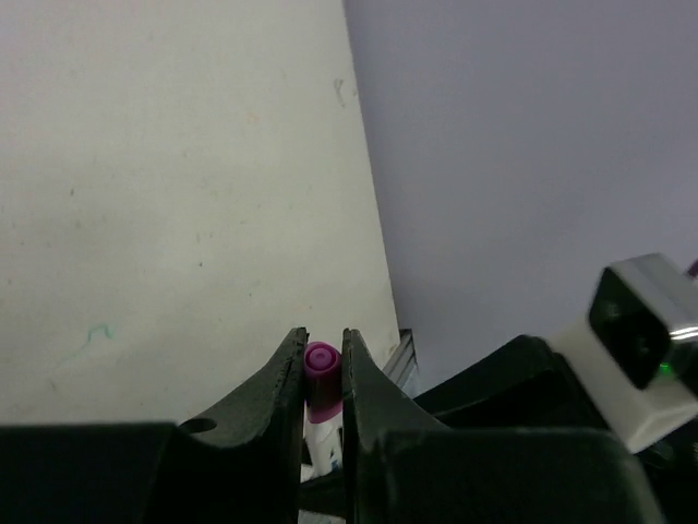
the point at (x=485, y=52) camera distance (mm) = 676
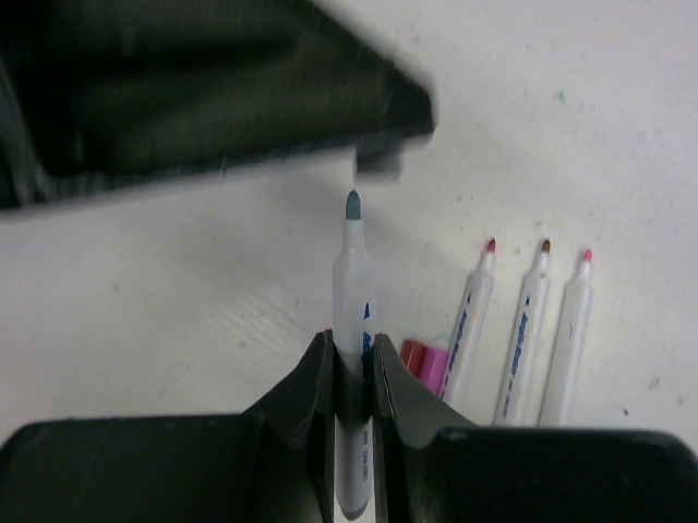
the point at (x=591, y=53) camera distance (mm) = 229
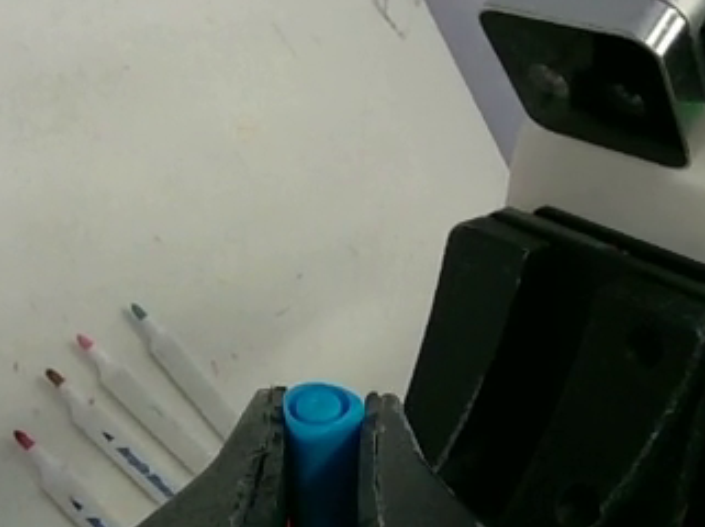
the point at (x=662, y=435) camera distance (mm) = 154
